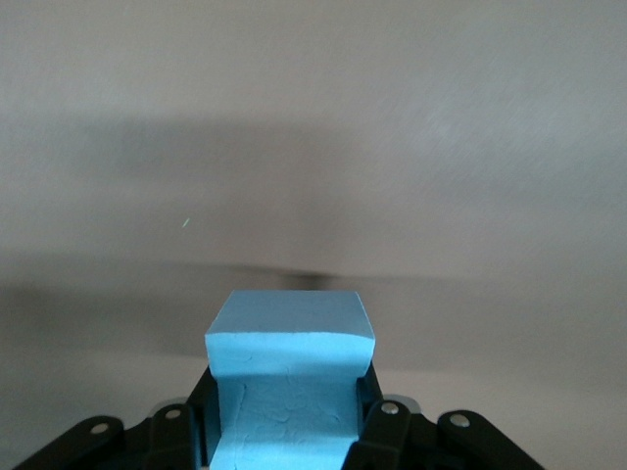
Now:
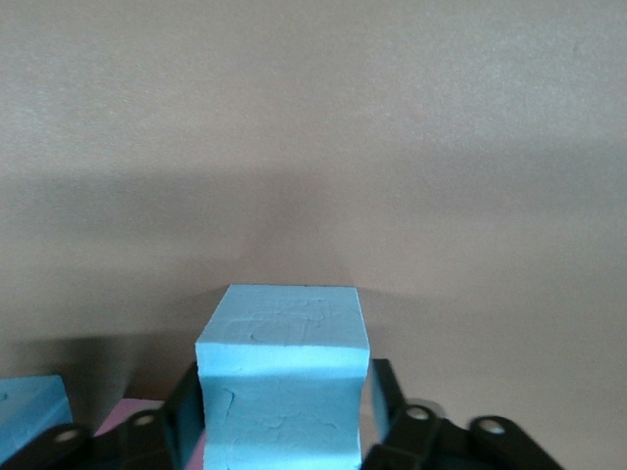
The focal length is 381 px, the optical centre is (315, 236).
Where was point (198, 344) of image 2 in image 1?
moved
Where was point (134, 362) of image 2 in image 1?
out of view
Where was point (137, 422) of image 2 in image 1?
on the gripper
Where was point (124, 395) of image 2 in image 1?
out of view
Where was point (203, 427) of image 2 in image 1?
on the gripper
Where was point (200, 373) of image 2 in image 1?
on the gripper
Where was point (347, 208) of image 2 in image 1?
hidden
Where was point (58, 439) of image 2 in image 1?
on the gripper
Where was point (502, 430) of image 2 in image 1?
on the gripper
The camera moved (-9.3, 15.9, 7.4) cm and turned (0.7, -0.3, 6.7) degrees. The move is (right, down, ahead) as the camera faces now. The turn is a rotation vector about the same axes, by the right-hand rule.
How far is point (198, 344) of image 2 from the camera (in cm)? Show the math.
Same point in image 1: it moved, so can't triangulate
Estimated depth ≈ 13.2 cm
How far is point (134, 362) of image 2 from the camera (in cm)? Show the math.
Same point in image 1: out of view, so can't triangulate
Estimated depth ≈ 19.7 cm
